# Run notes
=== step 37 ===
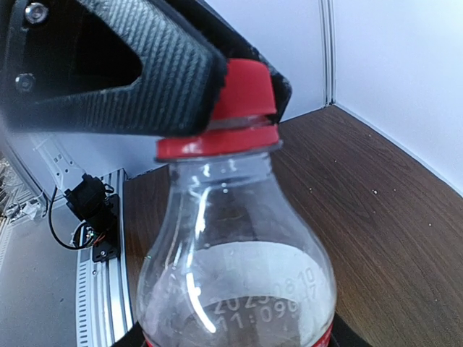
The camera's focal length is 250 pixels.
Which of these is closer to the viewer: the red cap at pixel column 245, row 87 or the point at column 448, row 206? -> the red cap at pixel column 245, row 87
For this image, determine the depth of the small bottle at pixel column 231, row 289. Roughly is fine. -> ~2 inches
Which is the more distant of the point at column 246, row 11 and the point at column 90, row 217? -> the point at column 246, row 11
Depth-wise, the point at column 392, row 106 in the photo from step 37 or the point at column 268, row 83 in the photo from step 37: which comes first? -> the point at column 268, row 83 in the photo from step 37
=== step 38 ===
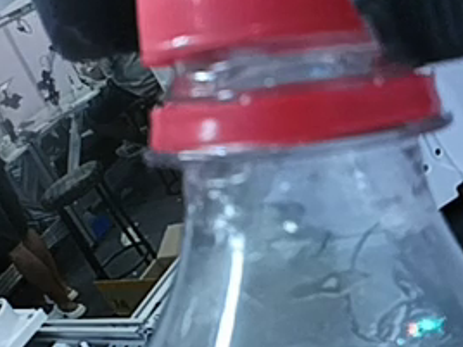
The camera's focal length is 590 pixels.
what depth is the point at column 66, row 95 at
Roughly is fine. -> ~148 inches
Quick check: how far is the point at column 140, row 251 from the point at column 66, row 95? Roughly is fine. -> ~54 inches
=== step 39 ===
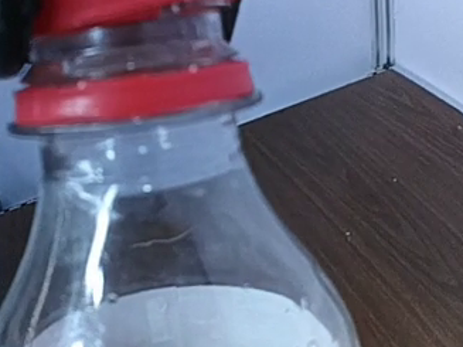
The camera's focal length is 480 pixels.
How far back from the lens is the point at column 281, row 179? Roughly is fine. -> ~25 inches
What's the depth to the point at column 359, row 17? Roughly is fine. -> ~32 inches
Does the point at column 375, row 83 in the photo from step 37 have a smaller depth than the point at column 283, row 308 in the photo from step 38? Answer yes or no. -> no
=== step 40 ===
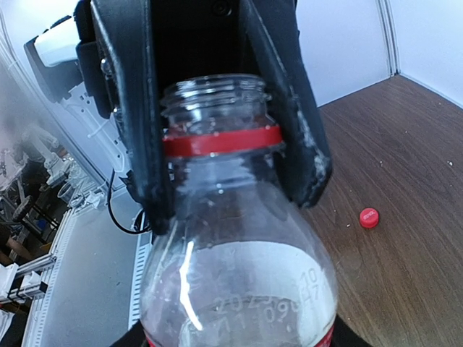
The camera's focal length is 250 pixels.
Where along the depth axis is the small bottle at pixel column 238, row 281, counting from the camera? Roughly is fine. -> ~2 inches
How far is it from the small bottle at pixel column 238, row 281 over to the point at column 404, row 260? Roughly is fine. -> ~13 inches
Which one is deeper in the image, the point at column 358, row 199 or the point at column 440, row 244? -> the point at column 358, row 199
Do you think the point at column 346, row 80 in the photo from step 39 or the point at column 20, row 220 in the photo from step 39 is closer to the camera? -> the point at column 20, row 220 in the photo from step 39
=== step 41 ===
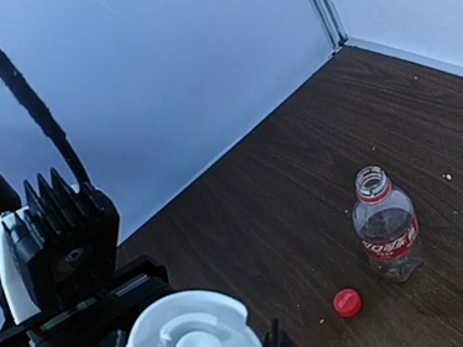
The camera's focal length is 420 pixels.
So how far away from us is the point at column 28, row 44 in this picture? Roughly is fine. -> ~22 inches
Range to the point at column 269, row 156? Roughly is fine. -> ~27 inches
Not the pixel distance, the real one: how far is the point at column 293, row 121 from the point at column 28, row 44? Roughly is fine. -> ~18 inches
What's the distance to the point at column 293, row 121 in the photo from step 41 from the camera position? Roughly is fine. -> ~28 inches
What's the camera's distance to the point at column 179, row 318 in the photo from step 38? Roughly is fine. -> ~3 inches
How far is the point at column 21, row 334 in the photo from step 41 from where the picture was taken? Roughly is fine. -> ~6 inches
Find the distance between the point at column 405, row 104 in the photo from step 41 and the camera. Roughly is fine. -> ~24 inches
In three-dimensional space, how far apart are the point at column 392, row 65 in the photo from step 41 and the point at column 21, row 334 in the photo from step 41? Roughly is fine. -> ~27 inches
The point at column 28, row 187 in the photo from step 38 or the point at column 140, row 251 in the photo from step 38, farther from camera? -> the point at column 28, row 187 in the photo from step 38
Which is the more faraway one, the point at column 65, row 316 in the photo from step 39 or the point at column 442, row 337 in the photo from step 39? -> the point at column 442, row 337 in the photo from step 39
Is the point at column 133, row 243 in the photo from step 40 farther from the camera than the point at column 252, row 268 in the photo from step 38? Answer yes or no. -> yes
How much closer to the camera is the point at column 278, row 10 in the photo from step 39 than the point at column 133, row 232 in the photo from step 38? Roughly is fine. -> 93 inches
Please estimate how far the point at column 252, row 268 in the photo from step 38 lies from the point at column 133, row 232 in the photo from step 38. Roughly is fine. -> ~121 inches
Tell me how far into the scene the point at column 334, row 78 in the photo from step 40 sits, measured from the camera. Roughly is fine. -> ~25 inches
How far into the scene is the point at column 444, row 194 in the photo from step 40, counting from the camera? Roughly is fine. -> ~12 inches
